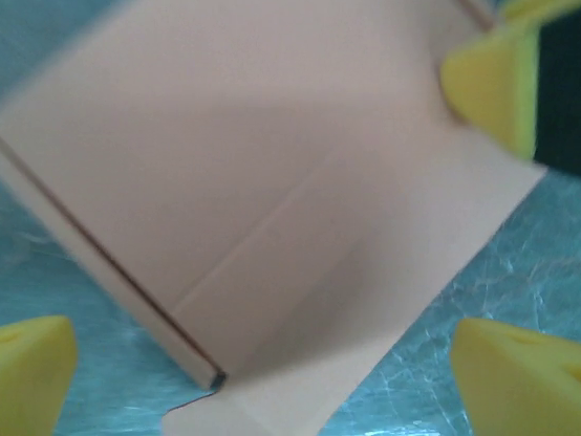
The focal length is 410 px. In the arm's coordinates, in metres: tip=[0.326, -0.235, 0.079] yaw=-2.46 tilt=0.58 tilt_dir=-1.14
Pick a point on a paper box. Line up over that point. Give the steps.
Paper box: pixel (241, 143)
Spot straight below the gripper: (247, 312)
Offset right in the image ≈ -0.002 m
Offset up in the image ≈ 0.050 m
Image right, in the arm's axes = (cos(yaw), sin(yaw)) = (cos(-2.46), sin(-2.46)) = (-0.777, -0.630)
Image up, in the arm's axes = (-sin(yaw), cos(yaw)) = (0.630, -0.777)
Move = offset right × image right + offset up × image up = -0.002 × (-0.777, -0.630) + 0.050 × (0.630, -0.777) = (0.033, -0.038) m
Target = tip + move = (0.326, -0.235) + (0.033, -0.038) = (0.359, -0.273) m
Distance to move = √(0.033² + (-0.038)²) = 0.050 m
Lined up already (within 0.02 m)? 0.050 ≥ 0.02, so no
